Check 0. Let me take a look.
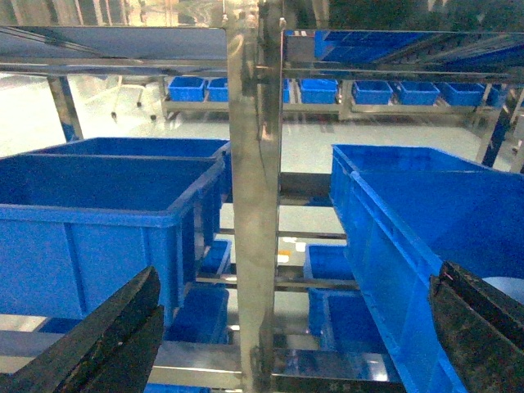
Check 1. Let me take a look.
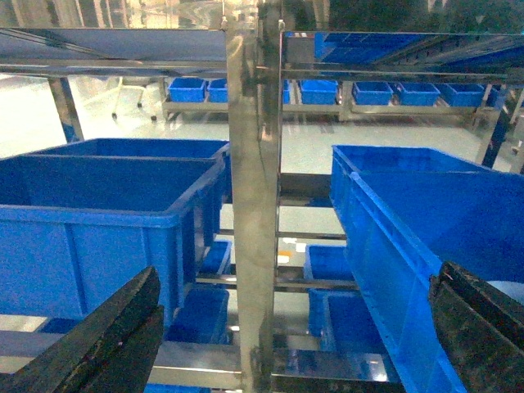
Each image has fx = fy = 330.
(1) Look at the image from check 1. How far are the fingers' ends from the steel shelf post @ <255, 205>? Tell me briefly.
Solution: Around 18.1 cm, I'd say.
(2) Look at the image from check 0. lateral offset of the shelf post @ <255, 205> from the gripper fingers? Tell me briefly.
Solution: It comes to 1.9 cm left.
